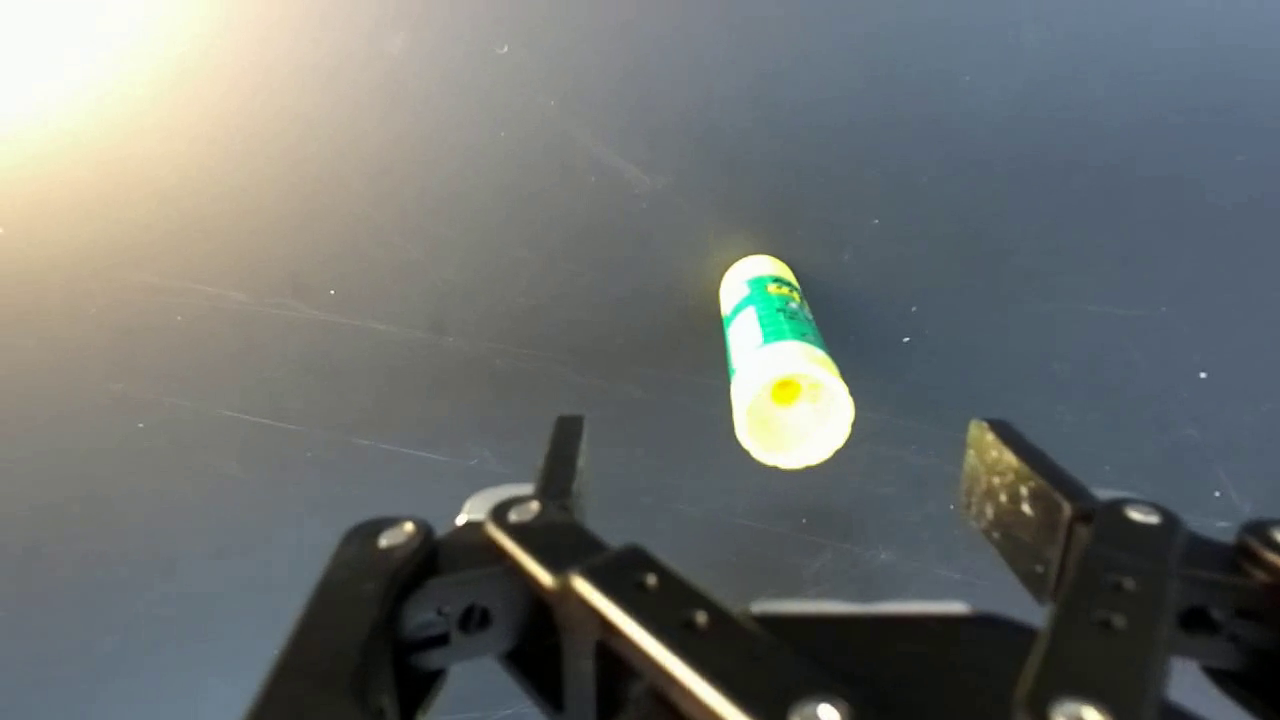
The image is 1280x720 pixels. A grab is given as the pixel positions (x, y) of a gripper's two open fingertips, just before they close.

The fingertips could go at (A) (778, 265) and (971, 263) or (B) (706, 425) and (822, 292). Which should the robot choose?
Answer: B

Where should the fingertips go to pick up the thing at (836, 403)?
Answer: [[696, 395], [865, 348]]

